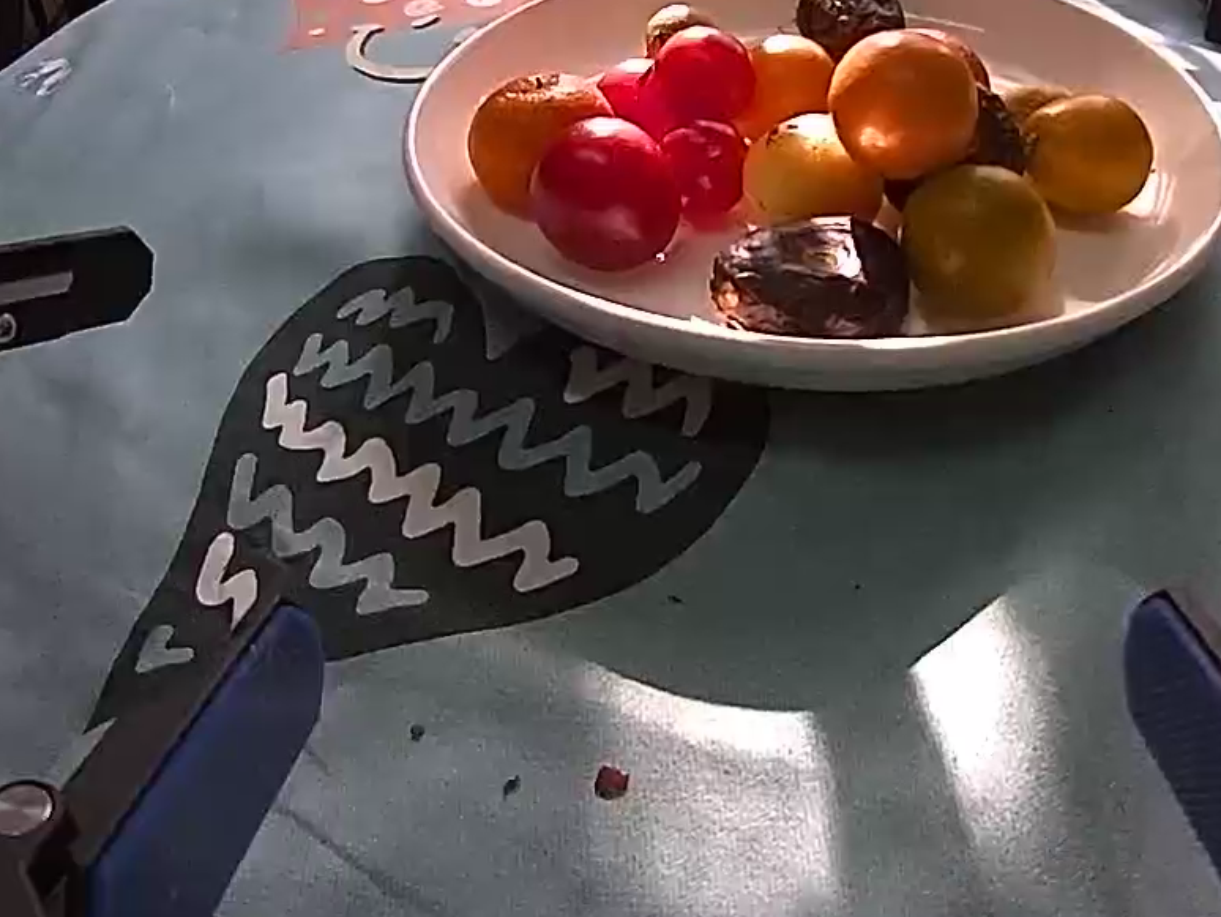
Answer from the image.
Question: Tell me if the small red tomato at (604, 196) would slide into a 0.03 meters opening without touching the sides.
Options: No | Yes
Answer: No

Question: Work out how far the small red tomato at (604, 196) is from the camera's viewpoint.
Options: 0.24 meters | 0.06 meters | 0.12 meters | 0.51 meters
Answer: 0.24 meters

